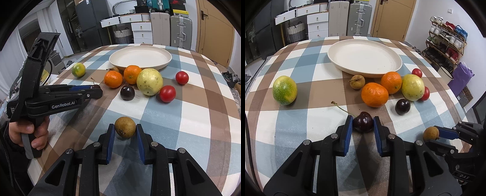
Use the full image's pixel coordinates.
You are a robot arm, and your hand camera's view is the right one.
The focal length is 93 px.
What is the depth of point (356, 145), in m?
0.132
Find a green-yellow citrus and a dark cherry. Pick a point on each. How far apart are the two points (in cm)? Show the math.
Green-yellow citrus: pixel (285, 90), depth ≈ 12.2 cm
Dark cherry: pixel (363, 120), depth ≈ 13.3 cm
Gap across the image ≈ 14.7 cm
Depth gap = 13.3 - 12.2 = 1.1 cm
Straight-line distance = √(gap across the image² + depth gap²) = √(14.7² + 1.1²) = 14.7 cm
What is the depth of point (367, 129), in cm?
13.4
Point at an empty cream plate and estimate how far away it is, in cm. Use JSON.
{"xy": [341, 66], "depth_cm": 19.9}
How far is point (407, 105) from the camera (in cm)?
16.5
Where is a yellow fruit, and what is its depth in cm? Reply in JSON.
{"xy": [413, 87], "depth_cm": 17.5}
